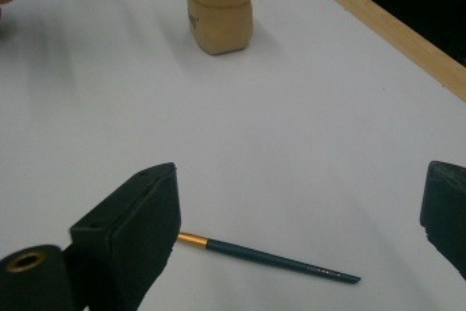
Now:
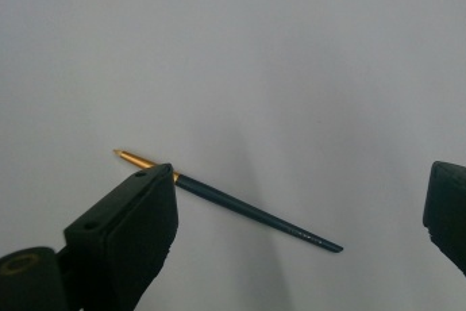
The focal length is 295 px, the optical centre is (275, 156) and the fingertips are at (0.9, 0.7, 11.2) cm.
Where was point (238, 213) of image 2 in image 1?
[260, 264]
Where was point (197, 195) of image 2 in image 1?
[225, 254]
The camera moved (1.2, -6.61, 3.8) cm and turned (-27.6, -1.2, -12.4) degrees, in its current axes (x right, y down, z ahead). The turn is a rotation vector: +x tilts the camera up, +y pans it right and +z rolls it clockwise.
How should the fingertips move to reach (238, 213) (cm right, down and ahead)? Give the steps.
Match in image 1: (260, 264)
Lens distortion: small
With the camera's turn undone = (260, 264) rotated by (27.6, 1.2, 12.4) degrees = (260, 113)
Shift in y = 113 - 213 = -100 px
Pixels from centre = 113 - 156 = -43 px
Depth = (focal length · move down - pixels from centre · move ahead) / shift = (295 · (-6.61) - (-43) · 3.8) / (-100) = (-1949.95 - (-163.4)) / (-100) = -1786.55 / (-100) = 17.9 cm
Right of the camera = (x - centre x) · depth / focal length = (238 - 275) · 17.9 / 295 = -2.2 cm
Down from the camera = (y - centre y) · depth / focal length = (213 - 156) · 17.9 / 295 = 3.5 cm
From the fingertips = (right, down, depth) - fingertips = (-2.2, 3.5, 17.9) - (0.9, 0.7, 11.2) = (-3.1, 2.8, 6.7) cm
Would the fingertips close on that exact spot? no
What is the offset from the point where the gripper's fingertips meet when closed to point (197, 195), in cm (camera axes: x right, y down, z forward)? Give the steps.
Match in image 1: (225, 254)
Lens distortion: small
With the camera's turn undone = (225, 254) rotated by (27.6, 1.2, 12.4) degrees = (229, 97)
Shift in y = 97 - 195 = -98 px
Pixels from centre = 97 - 156 = -59 px
Depth = (focal length · move down - pixels from centre · move ahead) / shift = (295 · (-6.61) - (-59) · 3.8) / (-98) = (-1949.95 - (-224.2)) / (-98) = -1725.75 / (-98) = 17.6 cm
Right of the camera = (x - centre x) · depth / focal length = (197 - 275) · 17.6 / 295 = -4.7 cm
Down from the camera = (y - centre y) · depth / focal length = (195 - 156) · 17.6 / 295 = 2.3 cm
From the fingertips = (right, down, depth) - fingertips = (-4.7, 2.3, 17.6) - (0.9, 0.7, 11.2) = (-5.6, 1.6, 6.4) cm
Would the fingertips close on that exact spot? no
